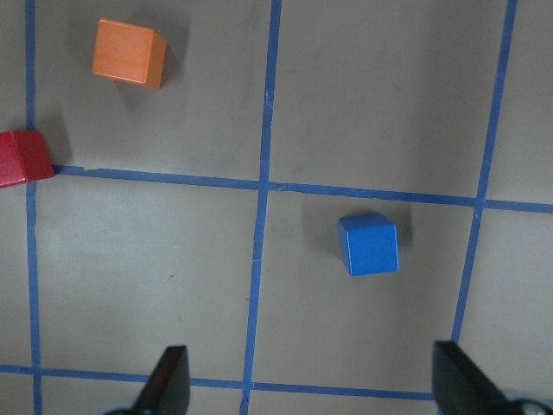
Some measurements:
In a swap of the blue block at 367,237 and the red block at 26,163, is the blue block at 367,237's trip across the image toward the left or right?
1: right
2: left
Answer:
2
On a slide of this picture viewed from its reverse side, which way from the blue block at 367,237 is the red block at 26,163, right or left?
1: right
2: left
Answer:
1
